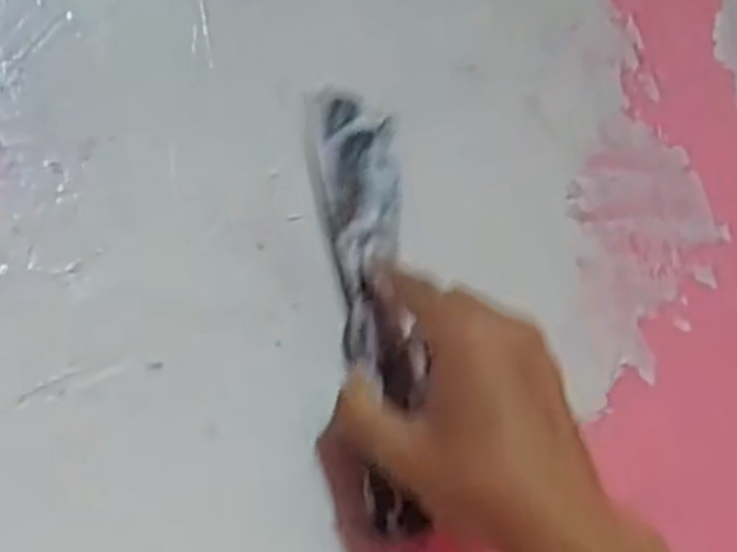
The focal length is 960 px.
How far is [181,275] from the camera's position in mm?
394

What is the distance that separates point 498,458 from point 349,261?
4.83 inches

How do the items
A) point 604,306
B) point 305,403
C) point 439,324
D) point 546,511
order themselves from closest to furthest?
point 546,511 → point 439,324 → point 305,403 → point 604,306

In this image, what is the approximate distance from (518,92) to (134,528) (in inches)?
12.31

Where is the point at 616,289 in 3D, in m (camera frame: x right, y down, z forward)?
(0.135, 0.007, 0.534)

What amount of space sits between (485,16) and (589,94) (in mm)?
79

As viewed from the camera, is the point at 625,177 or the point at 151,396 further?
the point at 625,177

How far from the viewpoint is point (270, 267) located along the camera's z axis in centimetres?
41.8

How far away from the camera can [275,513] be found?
0.39m

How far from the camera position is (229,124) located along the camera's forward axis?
421mm

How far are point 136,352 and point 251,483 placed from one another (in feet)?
0.23

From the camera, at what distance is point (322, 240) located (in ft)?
1.42

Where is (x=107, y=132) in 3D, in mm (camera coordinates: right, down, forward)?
(-107, -59, 391)

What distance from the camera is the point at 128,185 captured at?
391 mm

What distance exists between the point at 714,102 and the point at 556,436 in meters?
0.35

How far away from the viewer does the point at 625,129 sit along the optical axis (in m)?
0.56

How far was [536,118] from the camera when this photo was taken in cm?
53.4

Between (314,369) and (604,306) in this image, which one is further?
(604,306)

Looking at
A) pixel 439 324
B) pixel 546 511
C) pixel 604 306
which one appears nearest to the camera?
pixel 546 511

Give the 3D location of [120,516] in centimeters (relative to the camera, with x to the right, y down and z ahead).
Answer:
(-9.4, 9.1, 35.9)

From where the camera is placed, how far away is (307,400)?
40.9 cm

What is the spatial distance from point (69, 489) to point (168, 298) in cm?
8.5

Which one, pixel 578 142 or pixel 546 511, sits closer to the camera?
pixel 546 511
